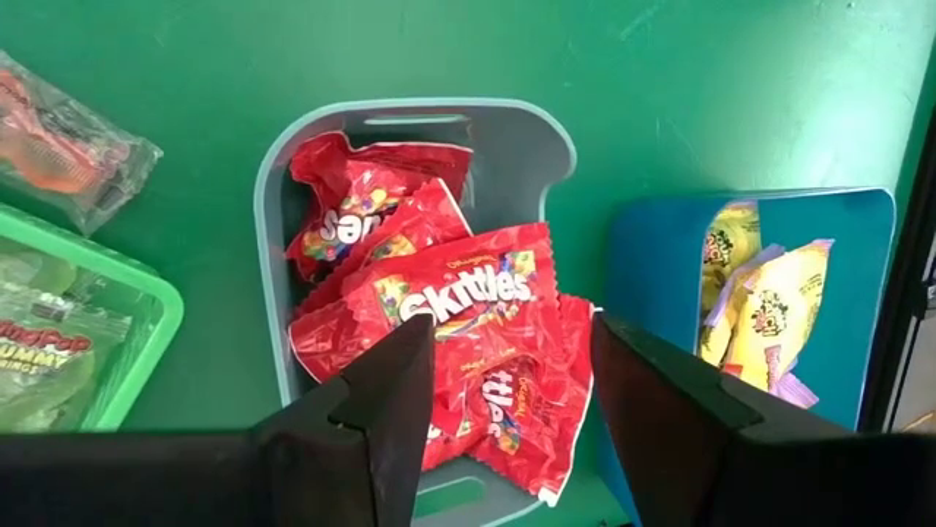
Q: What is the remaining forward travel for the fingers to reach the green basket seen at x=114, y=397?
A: Around 0.9 centimetres.
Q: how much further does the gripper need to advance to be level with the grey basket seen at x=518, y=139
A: Around 8.7 centimetres.
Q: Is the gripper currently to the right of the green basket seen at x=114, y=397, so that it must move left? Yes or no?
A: Yes.
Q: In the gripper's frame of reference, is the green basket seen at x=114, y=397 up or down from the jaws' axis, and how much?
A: 2.2 centimetres down.
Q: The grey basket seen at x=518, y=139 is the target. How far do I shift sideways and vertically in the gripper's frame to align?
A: 0.8 centimetres to the right; 3.6 centimetres up.
